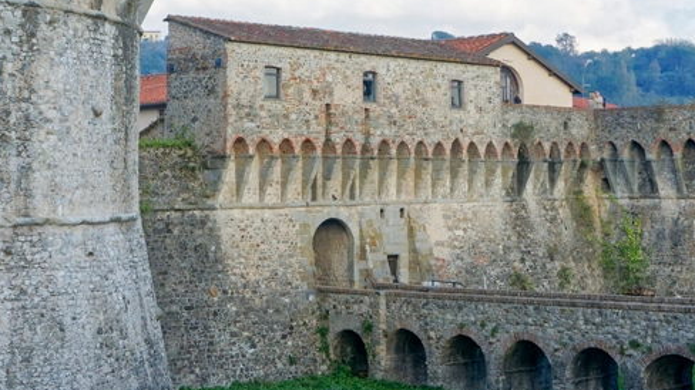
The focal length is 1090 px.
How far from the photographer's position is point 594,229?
4053cm

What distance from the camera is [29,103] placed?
56.1ft

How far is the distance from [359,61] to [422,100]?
3.07m

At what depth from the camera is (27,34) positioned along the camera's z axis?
1709 cm

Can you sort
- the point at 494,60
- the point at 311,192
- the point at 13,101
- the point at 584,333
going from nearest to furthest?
the point at 13,101
the point at 584,333
the point at 311,192
the point at 494,60

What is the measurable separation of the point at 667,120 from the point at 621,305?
53.0 ft

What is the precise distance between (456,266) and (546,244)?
514 cm

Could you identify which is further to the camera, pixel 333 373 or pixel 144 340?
pixel 333 373

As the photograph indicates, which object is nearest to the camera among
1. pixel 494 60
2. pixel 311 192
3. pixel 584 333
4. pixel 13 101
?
pixel 13 101

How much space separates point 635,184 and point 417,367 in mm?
14724

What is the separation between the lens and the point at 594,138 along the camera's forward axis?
40811mm

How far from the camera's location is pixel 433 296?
28.4 m

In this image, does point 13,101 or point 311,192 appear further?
point 311,192

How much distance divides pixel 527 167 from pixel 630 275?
6094mm

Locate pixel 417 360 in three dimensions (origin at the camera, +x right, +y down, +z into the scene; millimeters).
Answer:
(1863, 4431, 29762)

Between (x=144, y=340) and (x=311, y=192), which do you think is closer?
(x=144, y=340)

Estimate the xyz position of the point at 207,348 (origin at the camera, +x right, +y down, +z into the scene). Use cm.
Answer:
(-346, 376, 2694)

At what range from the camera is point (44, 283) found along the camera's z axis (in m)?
17.1

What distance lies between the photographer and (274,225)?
29.2 metres

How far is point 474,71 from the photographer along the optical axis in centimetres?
3498

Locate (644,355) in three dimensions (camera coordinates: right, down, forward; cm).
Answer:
(648, 349, 2472)

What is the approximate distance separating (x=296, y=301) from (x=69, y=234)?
12.3 m

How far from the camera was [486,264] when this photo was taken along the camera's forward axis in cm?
3612
